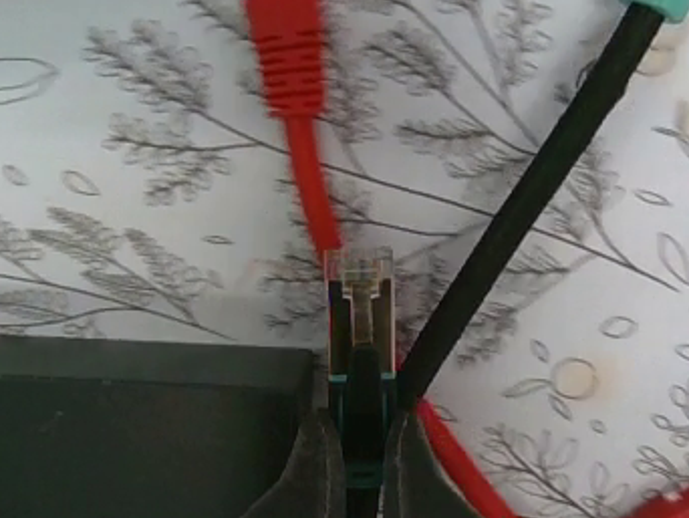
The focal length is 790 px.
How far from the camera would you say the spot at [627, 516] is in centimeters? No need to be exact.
16 cm

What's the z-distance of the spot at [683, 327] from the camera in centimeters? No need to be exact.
16 cm

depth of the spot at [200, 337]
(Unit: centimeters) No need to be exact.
16 cm

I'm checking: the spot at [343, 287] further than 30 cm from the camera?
no

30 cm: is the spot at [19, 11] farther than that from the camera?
no

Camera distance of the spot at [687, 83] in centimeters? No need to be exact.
15 cm

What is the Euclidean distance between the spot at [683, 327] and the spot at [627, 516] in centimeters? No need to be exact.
4 cm

